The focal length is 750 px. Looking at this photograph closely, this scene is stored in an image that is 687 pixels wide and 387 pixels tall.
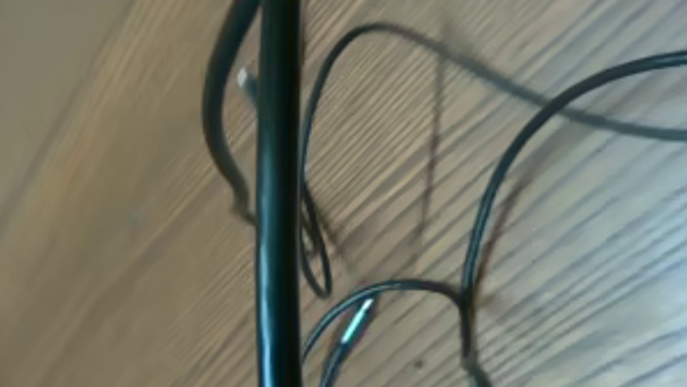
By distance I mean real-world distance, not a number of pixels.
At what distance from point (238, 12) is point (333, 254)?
169 millimetres

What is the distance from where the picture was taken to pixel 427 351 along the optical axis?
1.200ft

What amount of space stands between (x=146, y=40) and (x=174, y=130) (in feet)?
0.253

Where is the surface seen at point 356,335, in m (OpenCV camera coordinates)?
(0.006, 0.076, 0.396)

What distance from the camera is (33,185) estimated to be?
650 mm

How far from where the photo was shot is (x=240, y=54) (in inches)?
18.40

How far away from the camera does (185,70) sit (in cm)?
50.6

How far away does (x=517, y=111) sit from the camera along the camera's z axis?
0.340 meters

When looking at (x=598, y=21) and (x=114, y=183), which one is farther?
(x=114, y=183)

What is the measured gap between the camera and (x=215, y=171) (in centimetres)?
48.1

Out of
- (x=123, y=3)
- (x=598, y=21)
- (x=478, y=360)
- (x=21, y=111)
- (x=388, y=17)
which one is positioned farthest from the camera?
(x=21, y=111)

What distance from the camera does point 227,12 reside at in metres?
0.479

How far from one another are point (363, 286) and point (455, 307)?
0.058 metres

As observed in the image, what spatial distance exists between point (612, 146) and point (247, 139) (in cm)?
22.6

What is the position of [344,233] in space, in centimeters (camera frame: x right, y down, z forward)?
(0.0, 2.2, 40.5)

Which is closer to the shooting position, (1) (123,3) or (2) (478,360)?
(2) (478,360)

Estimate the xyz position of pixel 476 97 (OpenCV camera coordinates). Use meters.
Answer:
(0.061, -0.044, 0.355)

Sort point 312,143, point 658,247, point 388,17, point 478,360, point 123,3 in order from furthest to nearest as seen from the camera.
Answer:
point 123,3 → point 312,143 → point 388,17 → point 478,360 → point 658,247

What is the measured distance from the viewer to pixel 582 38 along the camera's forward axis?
0.322 m

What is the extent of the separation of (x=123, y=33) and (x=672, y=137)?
15.92 inches

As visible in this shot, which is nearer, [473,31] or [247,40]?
[473,31]

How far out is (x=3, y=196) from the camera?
0.679m

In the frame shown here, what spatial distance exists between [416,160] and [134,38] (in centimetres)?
27.4
